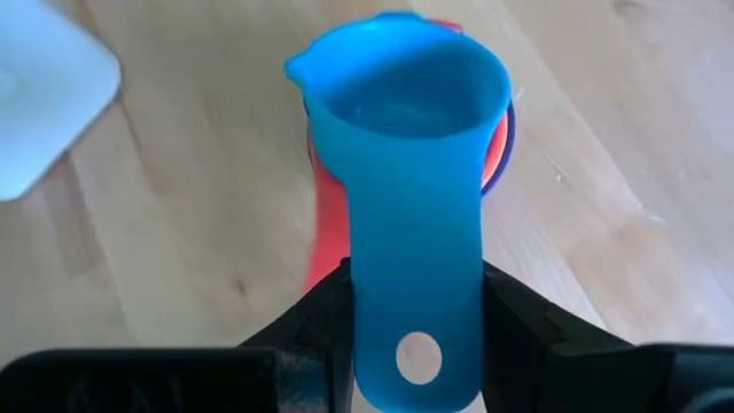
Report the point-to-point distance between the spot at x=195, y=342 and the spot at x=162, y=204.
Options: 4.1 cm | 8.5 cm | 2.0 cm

8.5 cm

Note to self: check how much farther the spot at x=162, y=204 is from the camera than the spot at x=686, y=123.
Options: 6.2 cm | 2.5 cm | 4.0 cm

4.0 cm

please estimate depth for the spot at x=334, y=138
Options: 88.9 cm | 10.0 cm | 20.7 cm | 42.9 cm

10.0 cm

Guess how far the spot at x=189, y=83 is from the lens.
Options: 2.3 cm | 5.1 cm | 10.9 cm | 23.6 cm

23.6 cm

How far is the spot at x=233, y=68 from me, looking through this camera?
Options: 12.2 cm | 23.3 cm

23.3 cm

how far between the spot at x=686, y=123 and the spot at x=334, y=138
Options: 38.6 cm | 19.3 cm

19.3 cm

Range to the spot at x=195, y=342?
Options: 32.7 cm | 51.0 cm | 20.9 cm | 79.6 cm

20.9 cm

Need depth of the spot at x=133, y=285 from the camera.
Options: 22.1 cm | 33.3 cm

22.1 cm

